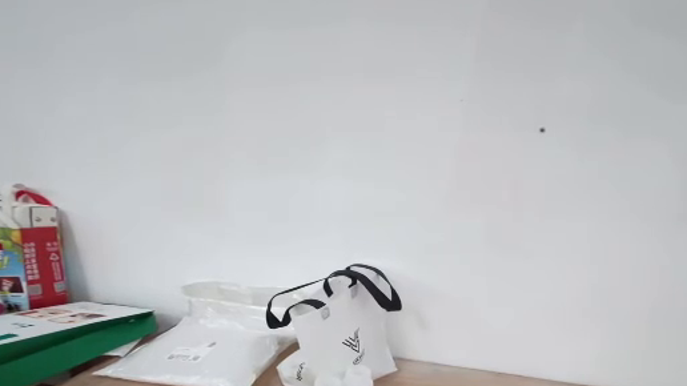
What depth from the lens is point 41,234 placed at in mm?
928

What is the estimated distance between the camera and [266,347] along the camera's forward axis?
72.4 cm

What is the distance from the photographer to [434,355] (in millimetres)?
770

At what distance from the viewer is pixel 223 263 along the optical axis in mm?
915

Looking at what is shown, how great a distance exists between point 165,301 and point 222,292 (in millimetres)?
173

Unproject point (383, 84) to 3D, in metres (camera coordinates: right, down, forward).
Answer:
(0.069, -0.229, 0.796)

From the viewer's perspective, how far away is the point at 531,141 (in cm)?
75.0

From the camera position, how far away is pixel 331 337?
575mm

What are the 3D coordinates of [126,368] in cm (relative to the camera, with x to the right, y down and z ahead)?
(-37.9, 39.6, 67.9)

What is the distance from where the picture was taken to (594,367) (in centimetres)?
71.2

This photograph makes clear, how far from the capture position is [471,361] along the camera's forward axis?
2.491 feet

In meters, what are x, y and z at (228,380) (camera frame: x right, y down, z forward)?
(-0.189, 0.394, 0.618)

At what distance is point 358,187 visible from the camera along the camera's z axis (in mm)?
826
